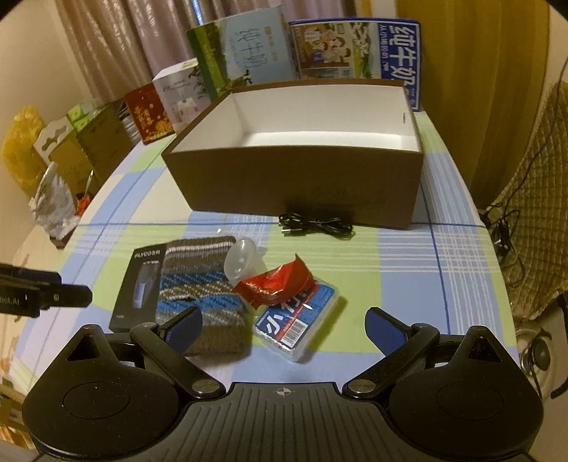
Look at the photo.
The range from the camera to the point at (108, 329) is 31 centimeters.
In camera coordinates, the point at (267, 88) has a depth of 45 centimeters.
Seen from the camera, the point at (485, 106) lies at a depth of 52 centimeters.
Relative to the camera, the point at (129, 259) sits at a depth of 39 centimeters.
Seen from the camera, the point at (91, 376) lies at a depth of 5 centimeters.
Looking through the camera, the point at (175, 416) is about 4 centimeters away.
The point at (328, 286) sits 26 centimeters from the camera.
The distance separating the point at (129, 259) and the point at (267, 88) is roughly 40 centimeters.
